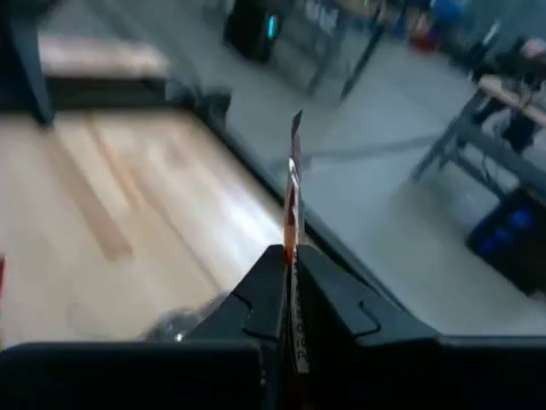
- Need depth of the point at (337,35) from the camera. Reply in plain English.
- The point at (337,35) lies at roughly 296.3 cm from the camera.
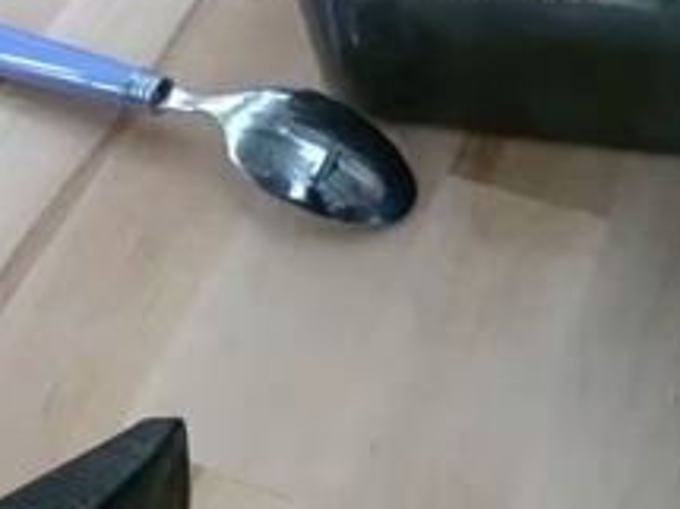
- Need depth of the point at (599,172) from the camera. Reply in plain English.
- The point at (599,172) lies at roughly 26.2 cm from the camera.
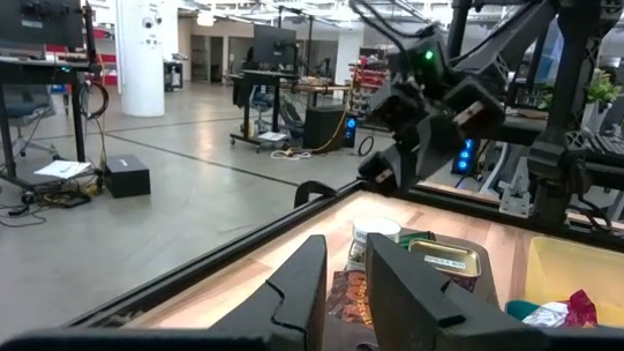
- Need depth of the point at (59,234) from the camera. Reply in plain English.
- The point at (59,234) lies at roughly 223.7 cm from the camera.
